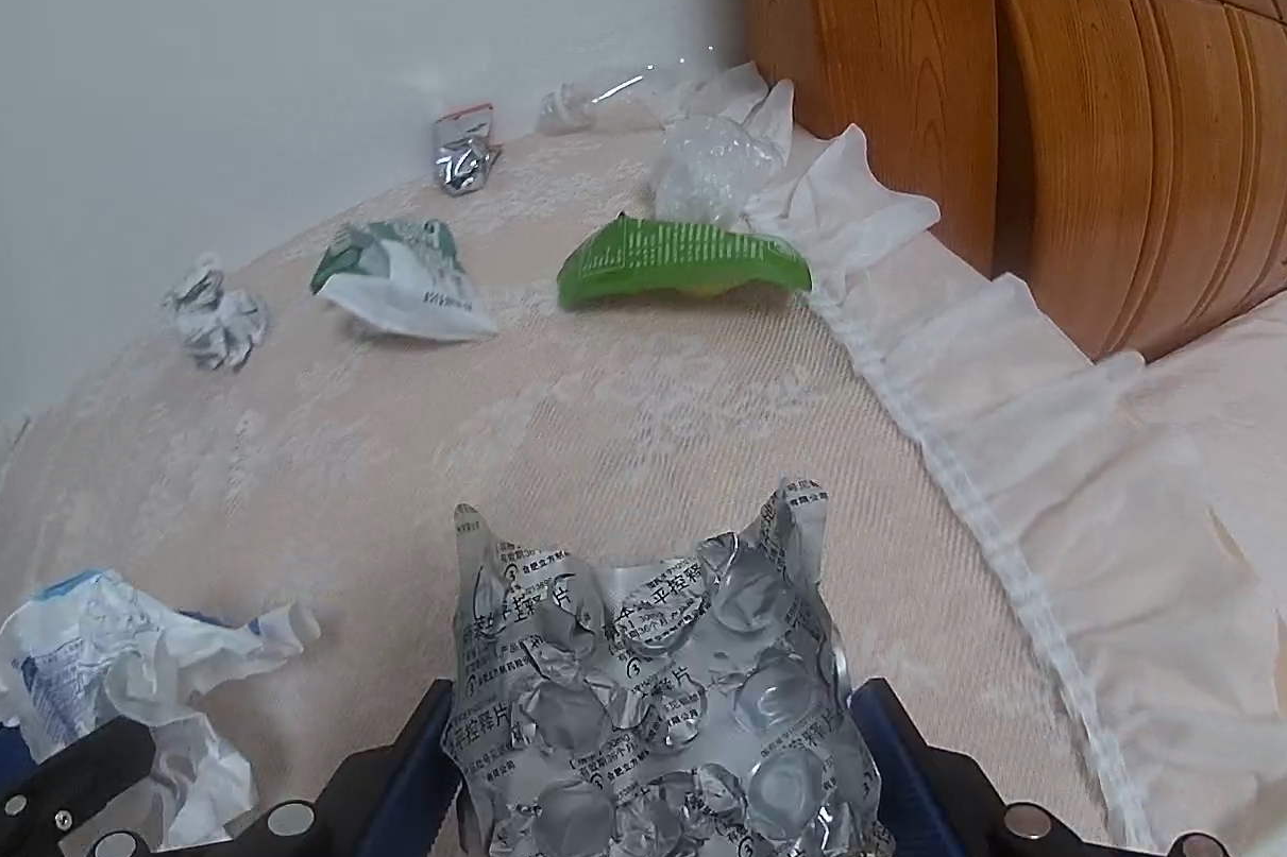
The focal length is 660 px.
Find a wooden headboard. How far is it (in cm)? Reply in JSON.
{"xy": [1139, 90], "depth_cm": 29.8}
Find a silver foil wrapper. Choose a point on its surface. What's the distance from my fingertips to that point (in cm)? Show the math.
Where the fingertips would meet: at (661, 705), depth ≈ 12.9 cm
Silver foil wrapper: at (649, 723), depth ≈ 10.8 cm
Ahead = object depth - fingertip depth = 10.8 - 12.9 = -2.1 cm
Right of the fingertips ≈ -0.2 cm
Down from the fingertips ≈ -0.3 cm
Total distance = √(ahead² + right² + down²) = √((-2.1)² + (-0.2)² + (-0.3)²) = 2.1 cm
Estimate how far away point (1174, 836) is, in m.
0.127
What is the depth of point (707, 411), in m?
0.236
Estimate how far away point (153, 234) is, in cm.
30.8
